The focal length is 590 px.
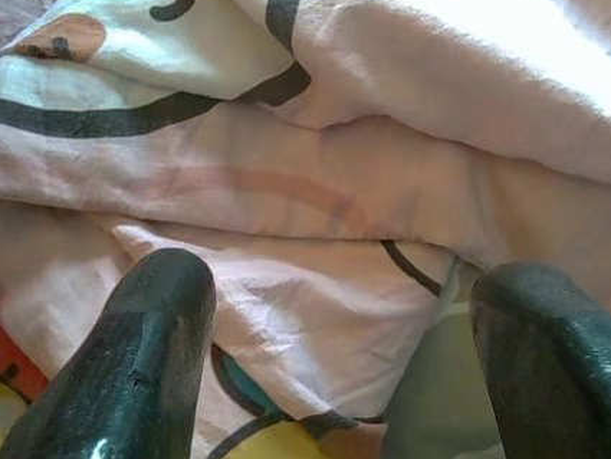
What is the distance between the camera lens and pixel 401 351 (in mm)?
212

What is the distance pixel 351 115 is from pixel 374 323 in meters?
0.07

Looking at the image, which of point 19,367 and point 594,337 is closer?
point 594,337

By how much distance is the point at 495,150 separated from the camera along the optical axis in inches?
7.94

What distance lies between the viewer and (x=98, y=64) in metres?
0.21

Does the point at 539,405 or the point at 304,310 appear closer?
the point at 539,405

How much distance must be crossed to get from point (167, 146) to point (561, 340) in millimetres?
167

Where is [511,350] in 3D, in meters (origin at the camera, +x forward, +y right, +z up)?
(0.086, 0.031, -0.018)

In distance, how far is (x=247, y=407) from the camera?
0.20 m

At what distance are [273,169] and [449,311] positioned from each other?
0.291 ft

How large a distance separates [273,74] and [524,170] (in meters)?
0.10

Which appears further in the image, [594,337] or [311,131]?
[311,131]

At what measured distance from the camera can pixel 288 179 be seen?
21.4cm

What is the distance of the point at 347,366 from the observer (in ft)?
0.67

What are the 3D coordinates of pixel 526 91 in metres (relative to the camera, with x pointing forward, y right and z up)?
(0.189, 0.071, 0.045)

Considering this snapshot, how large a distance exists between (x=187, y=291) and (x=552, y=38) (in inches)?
6.90

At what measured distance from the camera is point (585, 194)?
19.7cm

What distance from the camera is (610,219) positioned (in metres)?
0.20

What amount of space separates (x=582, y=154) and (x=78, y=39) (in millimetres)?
179

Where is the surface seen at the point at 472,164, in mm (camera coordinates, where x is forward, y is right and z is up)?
(208, 59, 23)

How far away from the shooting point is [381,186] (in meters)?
0.21
